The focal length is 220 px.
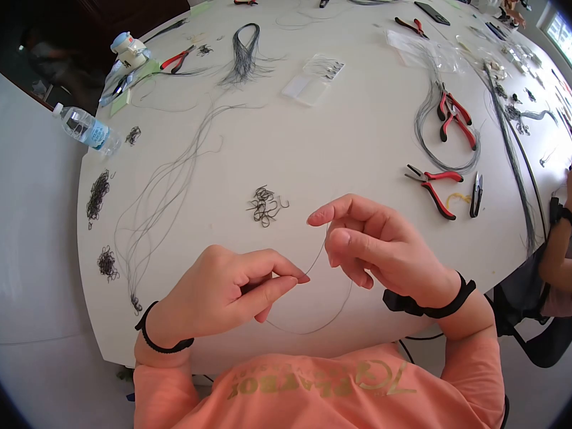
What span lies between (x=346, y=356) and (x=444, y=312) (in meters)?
0.13

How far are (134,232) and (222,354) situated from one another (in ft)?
0.93

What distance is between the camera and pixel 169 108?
1.301 feet

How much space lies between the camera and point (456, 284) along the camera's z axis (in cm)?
17.2

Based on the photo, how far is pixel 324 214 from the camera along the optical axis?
186 millimetres

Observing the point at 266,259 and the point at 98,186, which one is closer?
the point at 266,259

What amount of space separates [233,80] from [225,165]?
0.642 ft

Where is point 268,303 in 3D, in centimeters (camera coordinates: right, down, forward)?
(-1.5, 7.3, 17.1)

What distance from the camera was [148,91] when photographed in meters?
0.43

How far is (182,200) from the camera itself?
35.7 centimetres

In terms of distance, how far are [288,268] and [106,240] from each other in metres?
0.44

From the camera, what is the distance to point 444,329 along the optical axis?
0.754ft

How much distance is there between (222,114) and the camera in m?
0.37

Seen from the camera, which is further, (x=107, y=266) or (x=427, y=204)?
(x=107, y=266)

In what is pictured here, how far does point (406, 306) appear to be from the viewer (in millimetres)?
229

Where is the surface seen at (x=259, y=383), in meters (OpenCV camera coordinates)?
(-0.030, 0.185, 0.187)

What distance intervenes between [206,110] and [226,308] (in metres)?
0.38

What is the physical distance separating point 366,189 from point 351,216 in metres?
0.14

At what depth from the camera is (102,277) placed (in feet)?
1.12

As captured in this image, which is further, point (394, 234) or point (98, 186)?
point (98, 186)

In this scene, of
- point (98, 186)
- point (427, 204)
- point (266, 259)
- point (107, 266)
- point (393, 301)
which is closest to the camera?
point (266, 259)

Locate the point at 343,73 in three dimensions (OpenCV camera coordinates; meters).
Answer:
(0.112, -0.278, 0.356)

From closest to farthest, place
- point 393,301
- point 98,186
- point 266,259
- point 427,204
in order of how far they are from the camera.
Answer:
point 266,259
point 393,301
point 427,204
point 98,186
